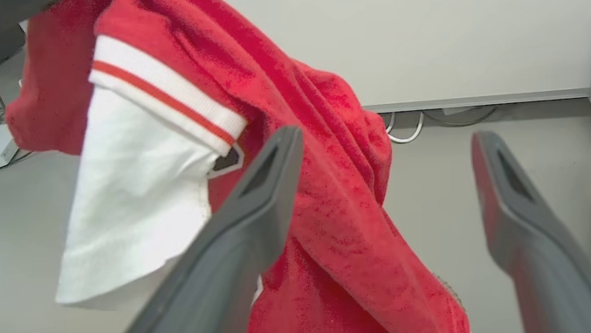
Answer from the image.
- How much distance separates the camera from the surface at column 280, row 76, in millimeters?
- 165 mm, roughly.
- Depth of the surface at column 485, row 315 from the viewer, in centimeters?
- The camera is 54.1 cm from the surface at column 485, row 315.
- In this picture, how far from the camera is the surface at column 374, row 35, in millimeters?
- It's 722 mm away.
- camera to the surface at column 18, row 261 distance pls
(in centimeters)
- 94.8 cm or so.
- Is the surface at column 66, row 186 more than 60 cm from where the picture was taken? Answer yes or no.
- yes
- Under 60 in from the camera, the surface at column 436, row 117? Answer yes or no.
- yes
